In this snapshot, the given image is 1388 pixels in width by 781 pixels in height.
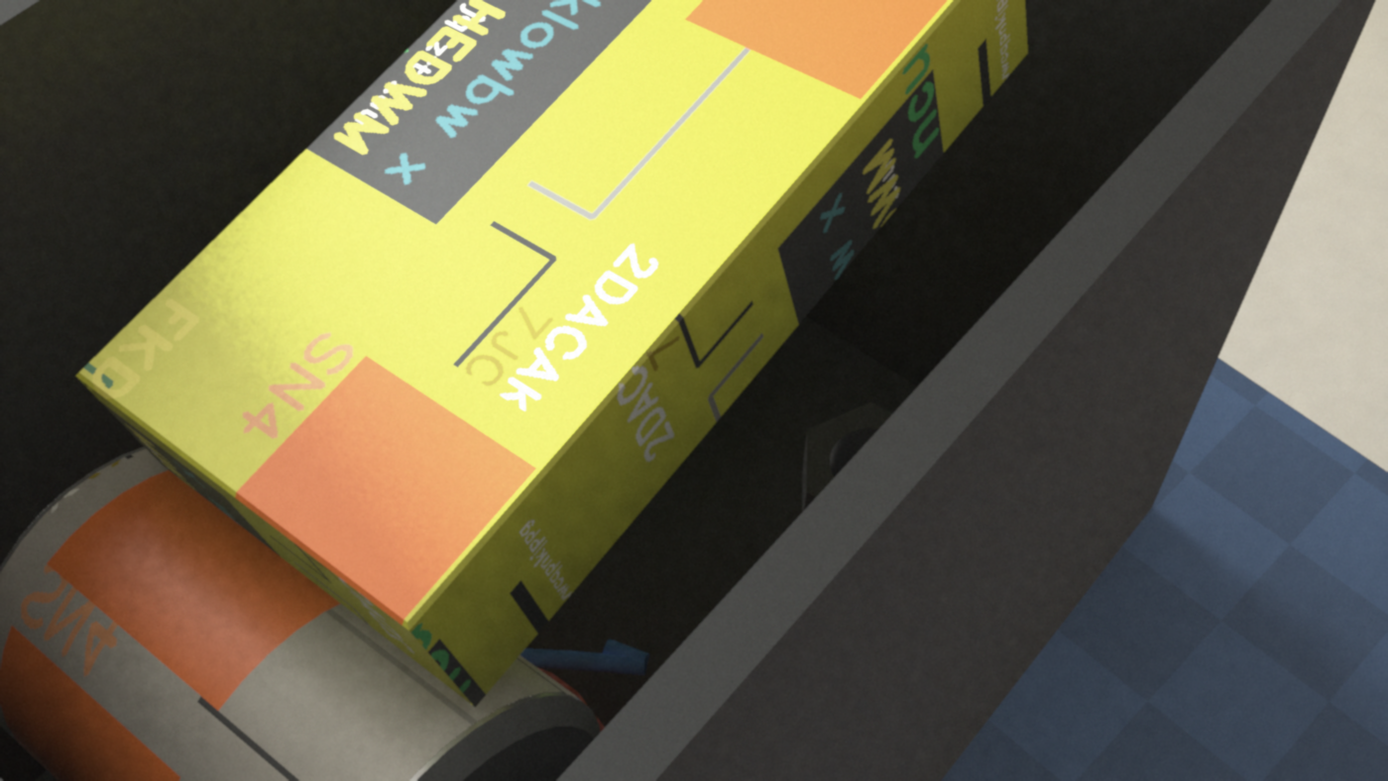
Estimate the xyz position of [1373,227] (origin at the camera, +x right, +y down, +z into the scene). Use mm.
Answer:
(584, -140, 1426)

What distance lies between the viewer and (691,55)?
1.032 ft

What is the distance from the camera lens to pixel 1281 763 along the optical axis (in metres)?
0.460

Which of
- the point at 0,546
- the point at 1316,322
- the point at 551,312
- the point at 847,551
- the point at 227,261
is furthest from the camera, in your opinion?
the point at 1316,322

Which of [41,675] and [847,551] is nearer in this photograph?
[847,551]

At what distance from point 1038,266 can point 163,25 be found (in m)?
0.187

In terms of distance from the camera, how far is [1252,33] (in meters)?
0.311

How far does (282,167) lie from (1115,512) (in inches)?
9.28

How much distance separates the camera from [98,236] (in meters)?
0.359

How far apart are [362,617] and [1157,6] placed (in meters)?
0.220

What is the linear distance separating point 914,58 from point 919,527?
0.298ft

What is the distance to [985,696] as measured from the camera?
43.8 centimetres

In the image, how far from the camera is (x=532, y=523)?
276 millimetres

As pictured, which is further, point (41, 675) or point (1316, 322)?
point (1316, 322)

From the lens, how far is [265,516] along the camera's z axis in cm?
27.9

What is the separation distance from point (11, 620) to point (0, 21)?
114mm

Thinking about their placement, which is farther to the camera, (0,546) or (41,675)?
(0,546)

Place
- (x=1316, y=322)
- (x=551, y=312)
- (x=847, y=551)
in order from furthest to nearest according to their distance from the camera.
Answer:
(x=1316, y=322)
(x=551, y=312)
(x=847, y=551)

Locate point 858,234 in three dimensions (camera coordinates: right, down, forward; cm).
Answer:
(3.2, -3.0, 32.0)

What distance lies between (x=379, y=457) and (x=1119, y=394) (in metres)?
0.162

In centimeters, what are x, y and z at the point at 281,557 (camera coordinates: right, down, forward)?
(-7.8, 3.2, 31.5)

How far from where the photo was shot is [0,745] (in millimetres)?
429

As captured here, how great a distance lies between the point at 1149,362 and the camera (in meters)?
0.362
